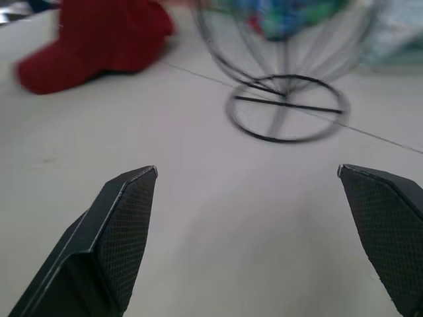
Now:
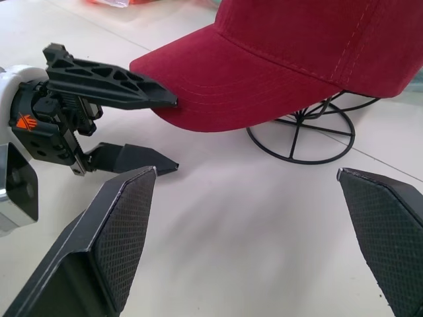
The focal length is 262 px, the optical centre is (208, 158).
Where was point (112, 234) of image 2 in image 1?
on the gripper
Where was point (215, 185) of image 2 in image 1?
[192, 170]
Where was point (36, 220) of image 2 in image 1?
out of view
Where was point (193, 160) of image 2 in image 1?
[171, 147]
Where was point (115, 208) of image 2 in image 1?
on the gripper
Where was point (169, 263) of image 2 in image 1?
hidden
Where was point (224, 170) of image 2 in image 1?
[202, 155]
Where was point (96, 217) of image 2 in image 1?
on the gripper
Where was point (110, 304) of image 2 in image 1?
on the gripper
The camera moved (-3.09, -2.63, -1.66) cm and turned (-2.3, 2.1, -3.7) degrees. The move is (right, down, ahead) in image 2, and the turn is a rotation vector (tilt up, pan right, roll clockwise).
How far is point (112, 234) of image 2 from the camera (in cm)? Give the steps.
In image 1: it moves with the camera, so can't triangulate
Estimated depth ≈ 6.5 cm
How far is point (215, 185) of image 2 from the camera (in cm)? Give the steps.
In image 1: (192, 170)
Lens distortion: small
With the camera's turn undone = (192, 170) rotated by (2.3, -2.1, 3.7) degrees = (182, 158)
Shift in x = 182 − 215 = -33 px
Pixels from centre = 182 − 208 = -26 px
Depth = (focal length × move right − pixels from centre × move ahead) ÷ shift = (262 × (-3.09) − (-26) × (-1.66)) ÷ (-33) = (-809.58 − 43.16) ÷ (-33) = -852.74 ÷ (-33) = 25.8 cm
